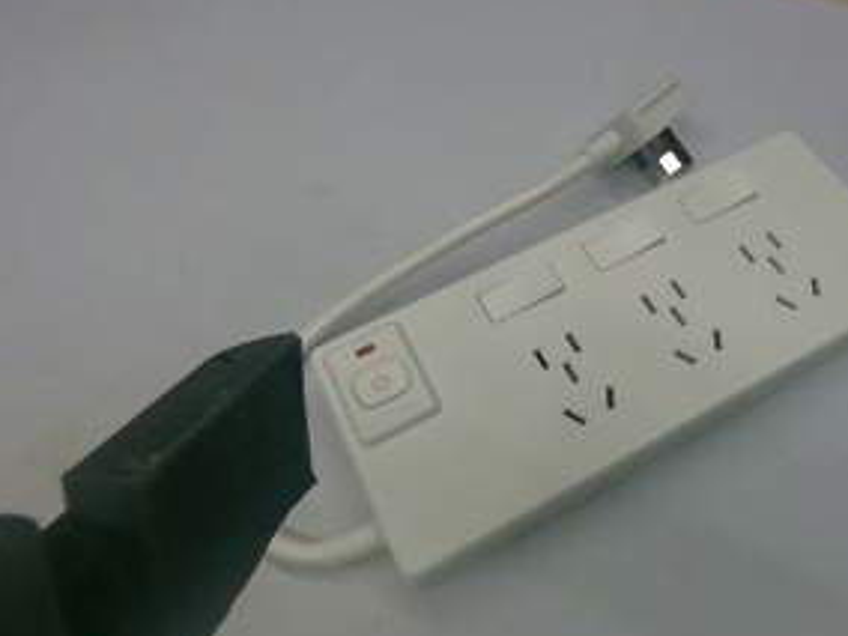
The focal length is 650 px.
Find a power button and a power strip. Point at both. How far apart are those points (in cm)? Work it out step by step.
Power button: at (383, 380), depth ≈ 21.5 cm
Power strip: at (515, 386), depth ≈ 21.7 cm
Difference across the image ≈ 4.4 cm
Depth difference = 21.7 - 21.5 = 0.2 cm
Total distance = √(difference across the image² + depth difference²) = √(4.4² + 0.2²) = 4.4 cm
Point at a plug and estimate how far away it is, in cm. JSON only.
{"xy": [637, 135], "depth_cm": 26.0}
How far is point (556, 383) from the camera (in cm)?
21.7
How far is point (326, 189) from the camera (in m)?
0.287
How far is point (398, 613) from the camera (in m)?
0.208
